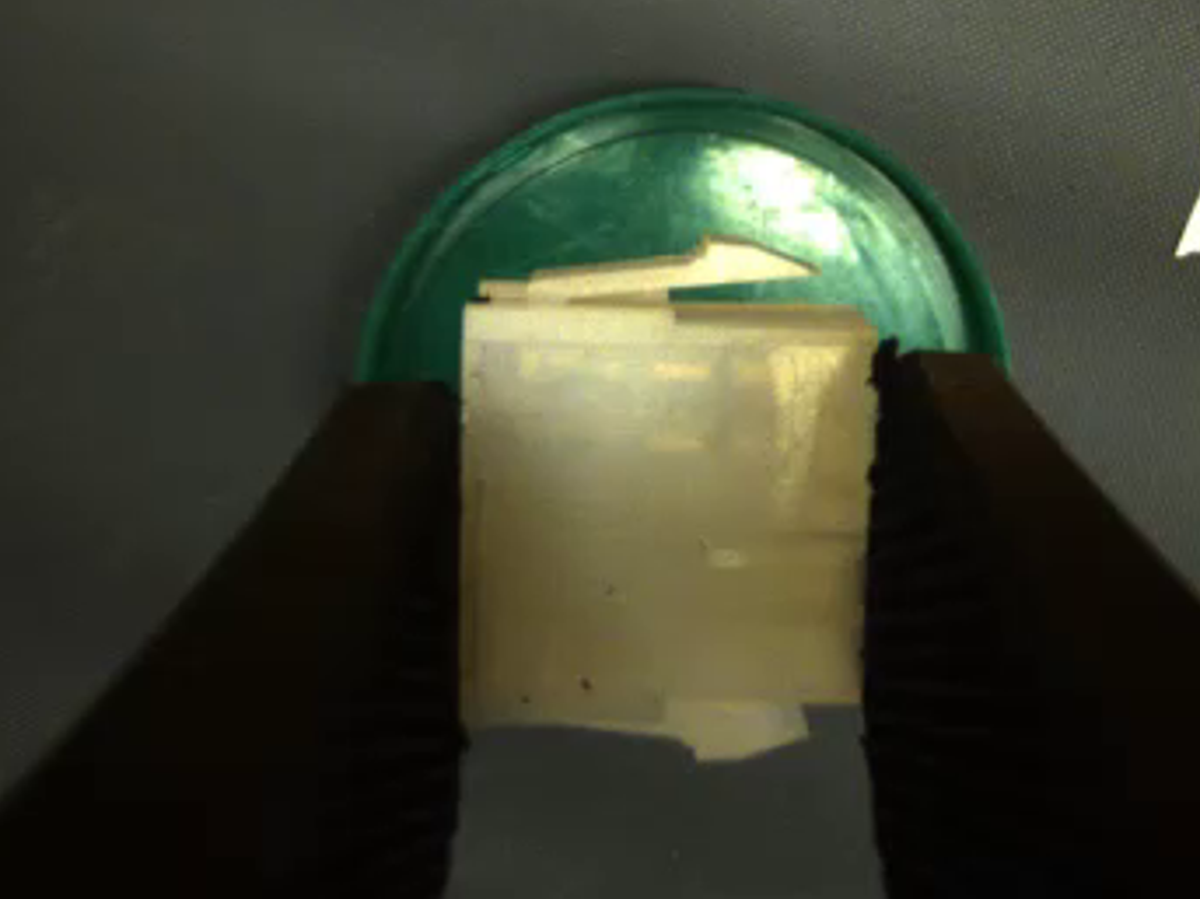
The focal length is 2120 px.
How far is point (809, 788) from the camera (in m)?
0.261
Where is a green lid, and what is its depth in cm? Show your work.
Location: (648, 169)
Edges: (406, 243), (951, 222)
Size in the image = √((951 - 406)² + (243 - 222)²) = 545 px
Real size ≈ 6.0 cm
Depth = focal length · real size / size in the image = 2120 · 6.0 / 545 = 23.3 cm
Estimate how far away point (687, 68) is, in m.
0.245
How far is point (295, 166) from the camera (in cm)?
24.5
